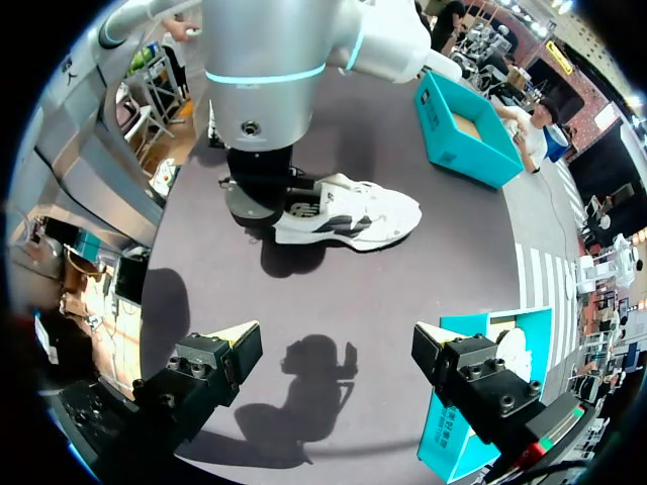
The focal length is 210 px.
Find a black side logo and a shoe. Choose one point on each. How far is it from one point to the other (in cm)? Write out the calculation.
Black side logo: pixel (338, 224), depth ≈ 34.5 cm
Shoe: pixel (367, 216), depth ≈ 35.2 cm
Gap in the image plane ≈ 5.1 cm
Depth gap = 35.2 − 34.5 = 0.7 cm
Distance = √(gap in the image plane² + depth gap²) = √(5.1² + 0.7²) = 5.1 cm
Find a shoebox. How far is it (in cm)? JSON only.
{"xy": [468, 140], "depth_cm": 40.9}
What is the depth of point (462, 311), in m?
0.414
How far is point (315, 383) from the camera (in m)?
0.328
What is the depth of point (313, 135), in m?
0.482
